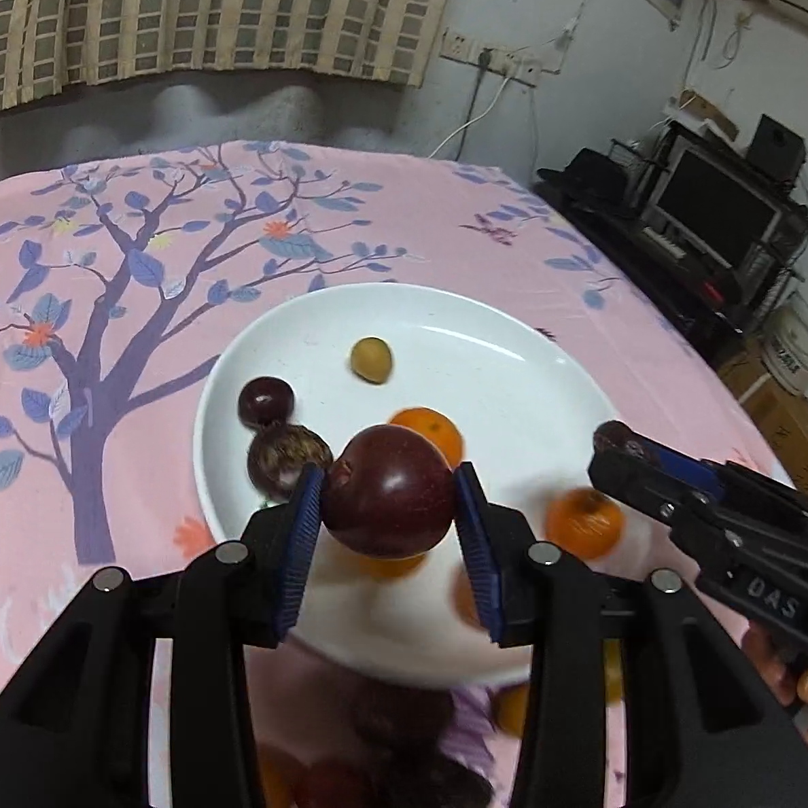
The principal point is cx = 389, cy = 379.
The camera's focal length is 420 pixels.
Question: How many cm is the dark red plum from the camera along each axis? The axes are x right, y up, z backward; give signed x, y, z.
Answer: (0.2, -3.3, -10.3)

